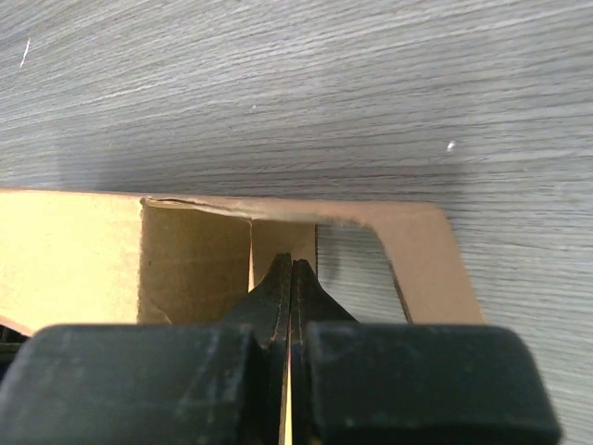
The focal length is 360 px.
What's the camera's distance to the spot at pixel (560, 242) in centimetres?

I'd estimate 12.3 centimeters.

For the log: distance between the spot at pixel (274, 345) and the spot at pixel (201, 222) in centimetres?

Around 5.3 centimeters.

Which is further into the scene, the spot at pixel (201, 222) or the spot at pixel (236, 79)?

The spot at pixel (236, 79) sits farther back.

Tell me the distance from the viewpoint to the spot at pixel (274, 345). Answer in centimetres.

Approximately 6.3 centimeters.

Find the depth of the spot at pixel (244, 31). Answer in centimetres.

About 17.2 centimeters.

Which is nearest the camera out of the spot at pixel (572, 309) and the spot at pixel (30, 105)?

The spot at pixel (572, 309), I think.

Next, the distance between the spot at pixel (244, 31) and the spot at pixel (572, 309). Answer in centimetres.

I'd say 17.7 centimeters.

